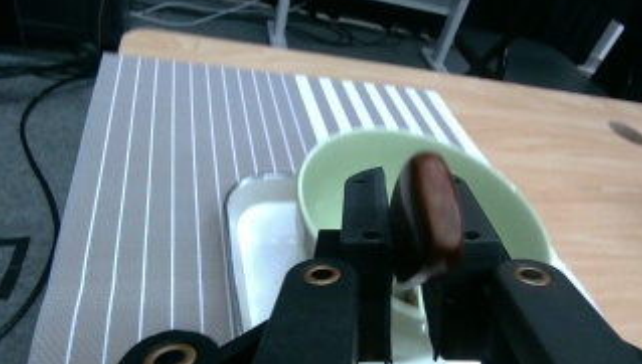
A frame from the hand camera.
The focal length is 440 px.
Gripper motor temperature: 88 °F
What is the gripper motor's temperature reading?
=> 88 °F
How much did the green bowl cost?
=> The photo doesn't show what the bowl cost, so I can't tell.
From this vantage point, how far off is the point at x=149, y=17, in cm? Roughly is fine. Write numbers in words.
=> One hundred seventy-eight centimetres.
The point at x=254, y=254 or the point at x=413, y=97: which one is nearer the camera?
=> The point at x=254, y=254.
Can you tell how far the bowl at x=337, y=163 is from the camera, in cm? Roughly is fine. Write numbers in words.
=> Twenty-three centimetres.
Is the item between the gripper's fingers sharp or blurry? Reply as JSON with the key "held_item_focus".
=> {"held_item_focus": "blurry"}
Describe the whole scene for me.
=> A black gripper holds something with a reddish-brown part over a light green bowl. The bowl sits by a white tray on a grey and white striped mat, which covers part of a light wooden table. Behind the table are a dark floor, some cables and pale metal legs.
